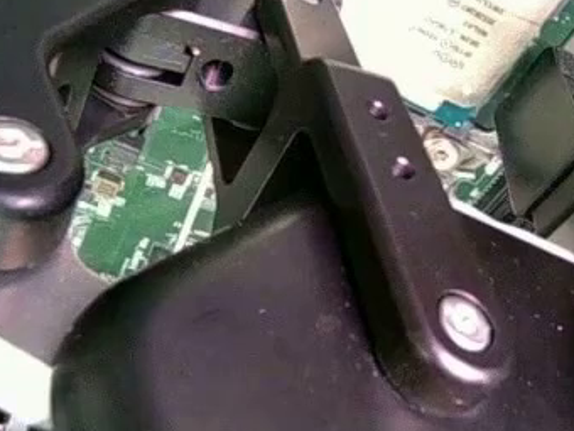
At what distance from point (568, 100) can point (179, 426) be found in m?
0.098

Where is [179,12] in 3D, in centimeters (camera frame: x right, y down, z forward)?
(-1.4, -2.8, 9.3)

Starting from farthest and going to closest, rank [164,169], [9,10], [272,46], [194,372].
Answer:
[164,169] > [272,46] > [9,10] > [194,372]

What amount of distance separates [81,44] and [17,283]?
0.030 meters

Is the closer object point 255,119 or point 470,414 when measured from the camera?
point 470,414

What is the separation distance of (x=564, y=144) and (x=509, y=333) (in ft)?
0.208

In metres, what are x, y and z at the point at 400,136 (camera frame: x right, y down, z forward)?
(0.013, -0.009, 0.078)

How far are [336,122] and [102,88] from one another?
0.038 metres

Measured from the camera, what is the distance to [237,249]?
6.4cm

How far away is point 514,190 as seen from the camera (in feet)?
0.405

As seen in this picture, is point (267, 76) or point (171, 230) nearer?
point (267, 76)

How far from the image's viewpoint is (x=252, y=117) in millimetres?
105

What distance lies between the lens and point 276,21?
0.314 ft

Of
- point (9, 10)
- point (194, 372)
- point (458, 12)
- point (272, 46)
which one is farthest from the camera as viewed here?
point (458, 12)

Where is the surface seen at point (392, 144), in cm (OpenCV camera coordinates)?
(1.2, -0.8, 7.6)

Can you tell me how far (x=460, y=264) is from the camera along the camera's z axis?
6.6 cm

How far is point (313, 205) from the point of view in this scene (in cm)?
7.3

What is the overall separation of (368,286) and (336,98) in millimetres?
25

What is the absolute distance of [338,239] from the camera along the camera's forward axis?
70mm

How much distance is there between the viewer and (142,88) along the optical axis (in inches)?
3.84

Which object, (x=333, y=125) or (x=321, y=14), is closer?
(x=333, y=125)

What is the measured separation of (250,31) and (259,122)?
14 millimetres

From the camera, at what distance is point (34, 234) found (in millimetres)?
61
